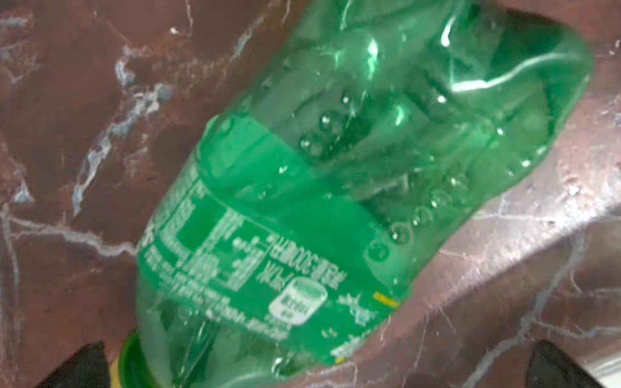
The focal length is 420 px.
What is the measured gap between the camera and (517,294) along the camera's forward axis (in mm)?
145

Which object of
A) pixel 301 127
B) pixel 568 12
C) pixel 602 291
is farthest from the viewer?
pixel 602 291

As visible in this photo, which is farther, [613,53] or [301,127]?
[613,53]

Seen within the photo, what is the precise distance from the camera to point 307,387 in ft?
0.538

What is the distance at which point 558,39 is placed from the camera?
73mm

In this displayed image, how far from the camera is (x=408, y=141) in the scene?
0.086m

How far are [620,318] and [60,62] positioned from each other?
0.649 ft

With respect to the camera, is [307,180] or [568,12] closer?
[307,180]

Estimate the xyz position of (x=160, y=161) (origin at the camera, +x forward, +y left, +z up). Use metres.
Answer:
(0.143, 0.050, 0.011)

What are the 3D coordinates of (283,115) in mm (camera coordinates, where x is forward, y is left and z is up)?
(89, 6, 16)

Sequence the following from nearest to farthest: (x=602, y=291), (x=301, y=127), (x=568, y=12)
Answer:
(x=301, y=127) < (x=568, y=12) < (x=602, y=291)

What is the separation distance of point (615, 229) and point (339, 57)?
0.360 ft

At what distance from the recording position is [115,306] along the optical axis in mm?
162

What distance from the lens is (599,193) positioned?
0.132 m

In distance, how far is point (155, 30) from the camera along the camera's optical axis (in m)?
0.129

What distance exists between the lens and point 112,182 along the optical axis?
14.7 centimetres

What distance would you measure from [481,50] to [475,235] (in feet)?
0.254

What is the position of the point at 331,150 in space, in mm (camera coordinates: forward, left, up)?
(89, -4, 9)

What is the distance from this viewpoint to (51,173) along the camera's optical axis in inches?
5.82

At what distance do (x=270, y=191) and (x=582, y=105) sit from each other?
98 millimetres

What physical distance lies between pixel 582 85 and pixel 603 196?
0.068 meters

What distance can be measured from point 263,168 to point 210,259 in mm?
25

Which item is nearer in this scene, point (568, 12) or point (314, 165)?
point (314, 165)
